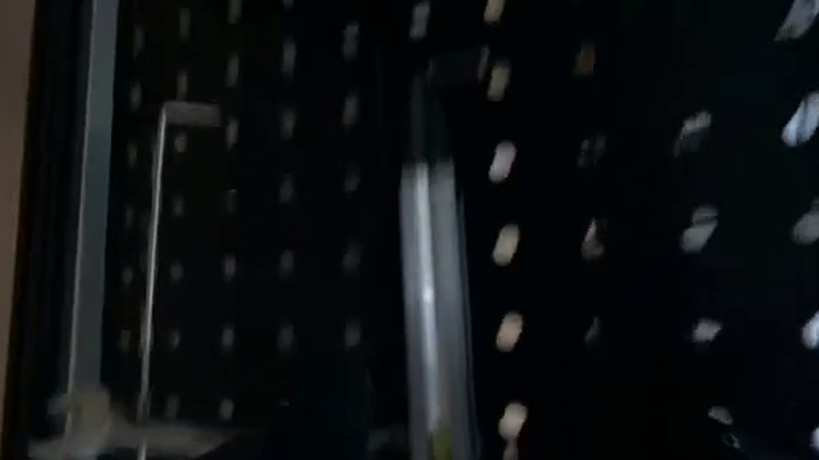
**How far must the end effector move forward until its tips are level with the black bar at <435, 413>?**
Around 2.4 centimetres to go.

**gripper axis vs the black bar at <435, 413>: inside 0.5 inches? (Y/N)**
N.

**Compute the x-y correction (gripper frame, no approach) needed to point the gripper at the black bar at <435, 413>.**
Shift 0.6 centimetres left and 2.6 centimetres down.

